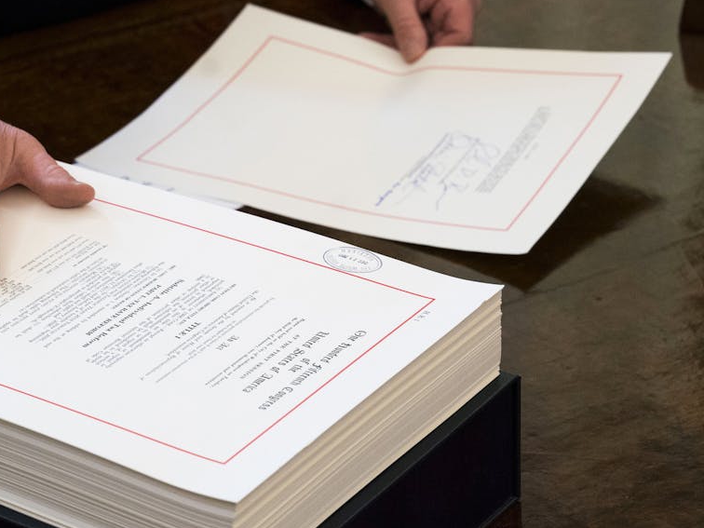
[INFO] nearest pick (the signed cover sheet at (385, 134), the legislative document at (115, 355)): The legislative document
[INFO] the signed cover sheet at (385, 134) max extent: 1.2 feet
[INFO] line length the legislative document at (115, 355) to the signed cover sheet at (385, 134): 1.5 feet
